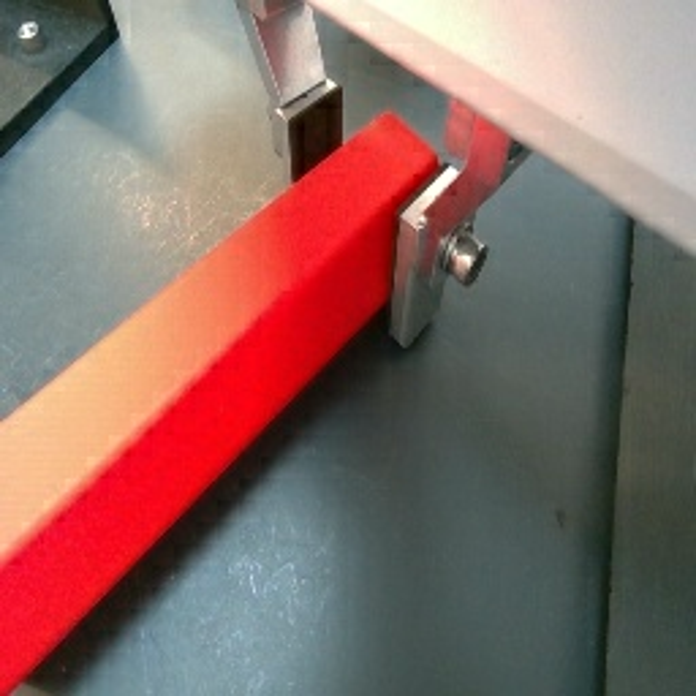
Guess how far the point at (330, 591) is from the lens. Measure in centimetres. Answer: The picture puts the point at (330, 591) at a depth of 11.1 cm.
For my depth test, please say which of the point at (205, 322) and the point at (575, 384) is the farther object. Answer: Between the point at (575, 384) and the point at (205, 322), the one that lies farther from the camera is the point at (575, 384).
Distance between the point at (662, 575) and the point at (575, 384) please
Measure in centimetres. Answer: Straight-line distance, the point at (662, 575) to the point at (575, 384): 4.9 cm.
